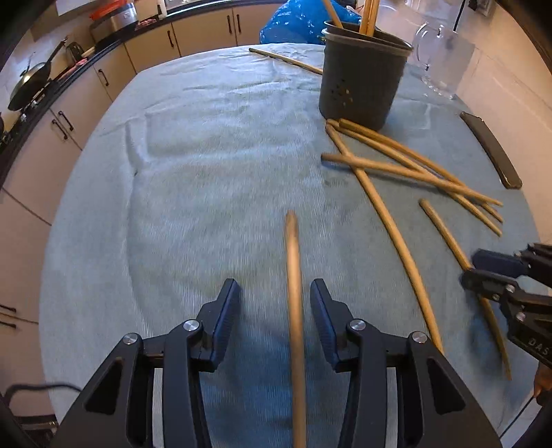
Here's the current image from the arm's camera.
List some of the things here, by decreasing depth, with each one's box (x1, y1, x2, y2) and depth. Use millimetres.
- wooden stick: [339, 119, 503, 223], 173 mm
- wooden stick: [339, 127, 502, 237], 168 mm
- dark gray plastic cup: [319, 29, 413, 131], 131 mm
- wooden stick: [285, 210, 306, 448], 119 mm

